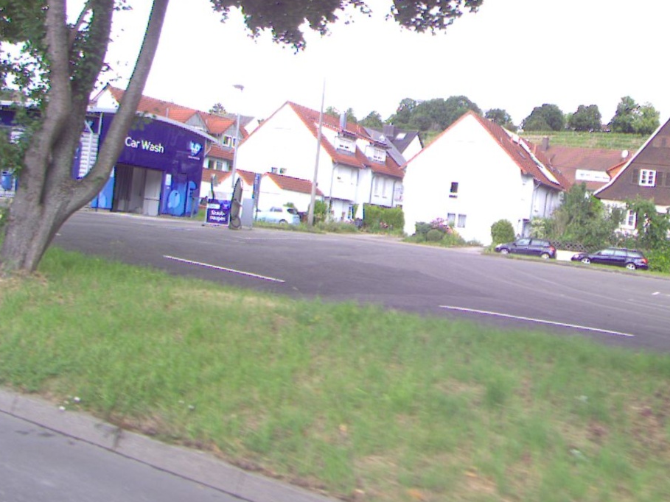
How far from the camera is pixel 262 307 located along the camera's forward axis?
764 cm

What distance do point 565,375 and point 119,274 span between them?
6.39 meters

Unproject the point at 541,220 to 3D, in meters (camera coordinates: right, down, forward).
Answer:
(14.32, -2.06, 49.04)

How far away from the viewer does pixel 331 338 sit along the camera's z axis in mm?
6544

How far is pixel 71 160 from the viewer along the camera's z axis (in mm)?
9093

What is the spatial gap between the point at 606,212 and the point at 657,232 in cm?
458

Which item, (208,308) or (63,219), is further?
(63,219)

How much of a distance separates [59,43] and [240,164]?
5862 centimetres

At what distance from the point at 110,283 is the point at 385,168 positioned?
6177 cm

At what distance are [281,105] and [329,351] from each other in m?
59.5

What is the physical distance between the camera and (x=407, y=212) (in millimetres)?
58075

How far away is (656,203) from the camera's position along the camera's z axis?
49121 millimetres

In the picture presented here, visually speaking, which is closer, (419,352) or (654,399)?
(654,399)

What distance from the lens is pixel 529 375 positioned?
5.77 metres

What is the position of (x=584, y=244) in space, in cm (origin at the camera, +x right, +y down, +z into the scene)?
(1660, -41, 4665)

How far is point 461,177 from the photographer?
182 feet

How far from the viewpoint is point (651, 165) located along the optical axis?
49.0m

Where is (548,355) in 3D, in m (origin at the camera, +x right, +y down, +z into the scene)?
(1.90, 0.90, 6.30)

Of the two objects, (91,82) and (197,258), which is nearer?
(91,82)

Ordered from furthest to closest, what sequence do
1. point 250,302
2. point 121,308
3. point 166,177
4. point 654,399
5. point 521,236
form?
point 521,236 > point 166,177 > point 250,302 > point 121,308 > point 654,399

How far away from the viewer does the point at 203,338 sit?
6.46 metres

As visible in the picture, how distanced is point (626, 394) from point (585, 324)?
4872 mm

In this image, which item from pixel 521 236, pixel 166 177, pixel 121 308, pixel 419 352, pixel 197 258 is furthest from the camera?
pixel 521 236
